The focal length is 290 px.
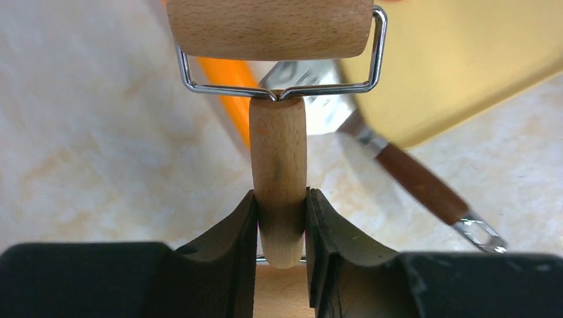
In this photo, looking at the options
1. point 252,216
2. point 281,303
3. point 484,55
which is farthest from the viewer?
point 484,55

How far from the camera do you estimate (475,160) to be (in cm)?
28.2

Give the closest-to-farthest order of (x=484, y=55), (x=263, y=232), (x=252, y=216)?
(x=252, y=216), (x=263, y=232), (x=484, y=55)

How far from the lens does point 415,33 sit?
24.6cm

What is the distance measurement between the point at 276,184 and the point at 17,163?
24.5 centimetres

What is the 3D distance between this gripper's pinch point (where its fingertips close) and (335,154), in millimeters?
124

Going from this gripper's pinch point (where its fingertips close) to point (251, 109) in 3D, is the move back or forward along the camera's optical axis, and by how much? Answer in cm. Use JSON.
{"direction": "back", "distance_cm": 3.9}

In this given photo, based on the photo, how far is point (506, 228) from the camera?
30.4 cm

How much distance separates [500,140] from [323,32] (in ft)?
0.927

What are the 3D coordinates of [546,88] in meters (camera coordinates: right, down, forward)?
(0.251, -0.068, 0.274)

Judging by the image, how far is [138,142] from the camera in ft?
0.789

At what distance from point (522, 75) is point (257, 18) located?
0.296 metres

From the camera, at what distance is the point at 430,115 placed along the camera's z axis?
10.37 inches

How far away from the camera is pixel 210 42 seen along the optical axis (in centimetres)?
8.6

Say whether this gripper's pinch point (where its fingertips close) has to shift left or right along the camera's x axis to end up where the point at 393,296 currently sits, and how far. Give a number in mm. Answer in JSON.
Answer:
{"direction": "right", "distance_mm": 16}

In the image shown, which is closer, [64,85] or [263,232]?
[263,232]

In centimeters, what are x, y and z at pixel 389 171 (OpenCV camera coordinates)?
(8.4, 1.0, 23.3)

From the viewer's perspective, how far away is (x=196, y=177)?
25.3cm

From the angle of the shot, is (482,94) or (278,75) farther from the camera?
(482,94)

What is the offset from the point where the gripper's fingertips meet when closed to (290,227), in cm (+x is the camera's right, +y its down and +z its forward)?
(0.2, 1.2, -1.9)

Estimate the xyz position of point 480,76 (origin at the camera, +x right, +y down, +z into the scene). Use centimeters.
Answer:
(17.8, -7.6, 26.1)

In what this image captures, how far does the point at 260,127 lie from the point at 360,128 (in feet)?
0.555

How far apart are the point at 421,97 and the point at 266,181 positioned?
20.3 cm

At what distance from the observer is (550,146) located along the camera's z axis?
288 mm

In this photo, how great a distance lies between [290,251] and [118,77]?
0.647 ft

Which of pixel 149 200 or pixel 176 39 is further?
pixel 149 200

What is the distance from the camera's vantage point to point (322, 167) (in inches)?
10.40
